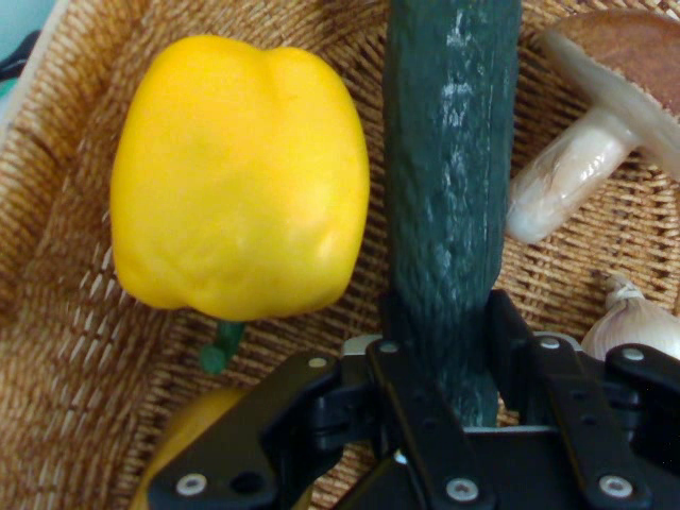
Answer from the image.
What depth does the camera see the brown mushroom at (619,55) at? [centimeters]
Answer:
Approx. 19.0 cm
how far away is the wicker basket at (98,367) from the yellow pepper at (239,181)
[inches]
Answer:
Approx. 3.6 in
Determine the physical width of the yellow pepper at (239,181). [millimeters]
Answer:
Approx. 68 mm
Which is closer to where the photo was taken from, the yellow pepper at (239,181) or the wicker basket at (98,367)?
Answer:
The yellow pepper
